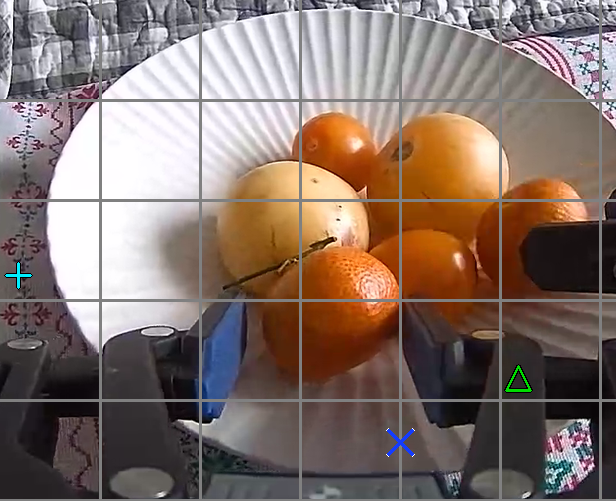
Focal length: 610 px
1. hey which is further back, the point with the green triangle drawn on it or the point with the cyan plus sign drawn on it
My answer is the point with the cyan plus sign drawn on it.
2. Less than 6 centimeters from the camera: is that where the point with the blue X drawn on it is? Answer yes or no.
No
